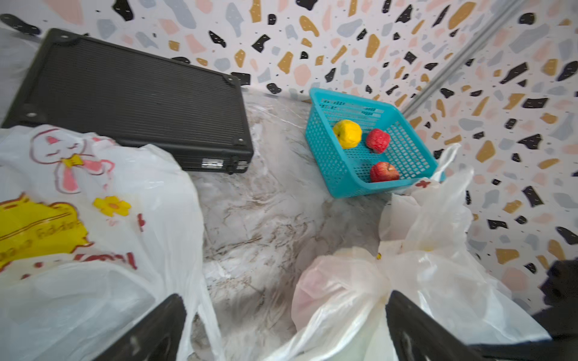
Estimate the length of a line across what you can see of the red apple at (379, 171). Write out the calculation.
Actual size ≈ 6.4 cm
Edge pixels: (370, 173), (396, 170)
Size in the image = √((396 − 370)² + (173 − 170)²) = 26 px
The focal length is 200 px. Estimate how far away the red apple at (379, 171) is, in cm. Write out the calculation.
Depth = focal length × actual size ÷ size in the image = 200 × 6.4 ÷ 26 = 49.2 cm
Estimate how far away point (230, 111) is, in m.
0.371
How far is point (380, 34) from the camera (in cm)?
53.1
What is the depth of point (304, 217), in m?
0.399
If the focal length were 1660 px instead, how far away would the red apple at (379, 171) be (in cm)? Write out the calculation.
Depth = focal length × actual size ÷ size in the image = 1660 × 6.4 ÷ 26 = 408.6 cm
